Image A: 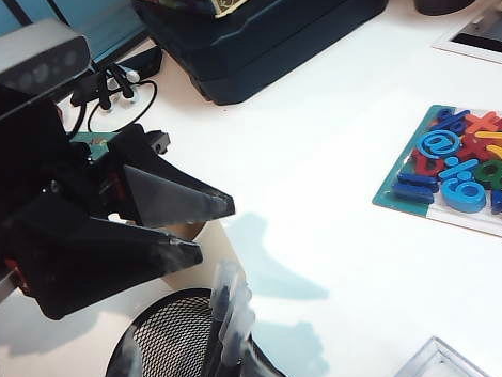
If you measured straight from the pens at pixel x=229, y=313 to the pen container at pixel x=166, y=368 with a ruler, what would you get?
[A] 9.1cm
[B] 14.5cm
[A] 9.1cm
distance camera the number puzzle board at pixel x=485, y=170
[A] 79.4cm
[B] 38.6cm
[B] 38.6cm
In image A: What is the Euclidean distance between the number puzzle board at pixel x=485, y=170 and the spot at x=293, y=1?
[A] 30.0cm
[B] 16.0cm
[A] 30.0cm
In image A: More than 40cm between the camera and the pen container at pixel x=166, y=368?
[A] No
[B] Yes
[A] No
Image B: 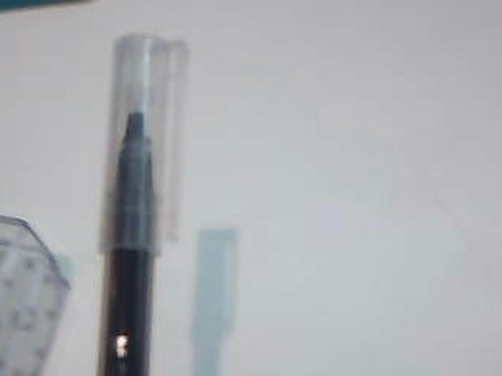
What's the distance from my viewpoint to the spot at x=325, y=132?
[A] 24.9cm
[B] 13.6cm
[A] 24.9cm
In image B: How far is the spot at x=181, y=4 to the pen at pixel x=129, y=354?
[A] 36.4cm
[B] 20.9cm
[B] 20.9cm
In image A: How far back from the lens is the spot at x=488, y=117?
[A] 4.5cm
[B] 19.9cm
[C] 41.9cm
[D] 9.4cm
[C] 41.9cm
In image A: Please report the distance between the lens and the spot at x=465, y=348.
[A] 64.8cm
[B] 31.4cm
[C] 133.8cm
[B] 31.4cm
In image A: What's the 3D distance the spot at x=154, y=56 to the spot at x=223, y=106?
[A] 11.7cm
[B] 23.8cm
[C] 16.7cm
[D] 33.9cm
[B] 23.8cm
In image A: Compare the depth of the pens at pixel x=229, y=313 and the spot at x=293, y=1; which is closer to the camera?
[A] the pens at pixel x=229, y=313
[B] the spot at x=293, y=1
[A] the pens at pixel x=229, y=313
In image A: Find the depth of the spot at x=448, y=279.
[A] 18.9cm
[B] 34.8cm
[B] 34.8cm
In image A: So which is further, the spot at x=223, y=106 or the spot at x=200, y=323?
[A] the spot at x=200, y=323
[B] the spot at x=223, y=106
[B] the spot at x=223, y=106
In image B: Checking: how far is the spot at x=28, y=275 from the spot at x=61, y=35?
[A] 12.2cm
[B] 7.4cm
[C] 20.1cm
[A] 12.2cm
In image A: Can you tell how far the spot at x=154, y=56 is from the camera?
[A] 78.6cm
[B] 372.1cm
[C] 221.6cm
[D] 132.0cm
[A] 78.6cm
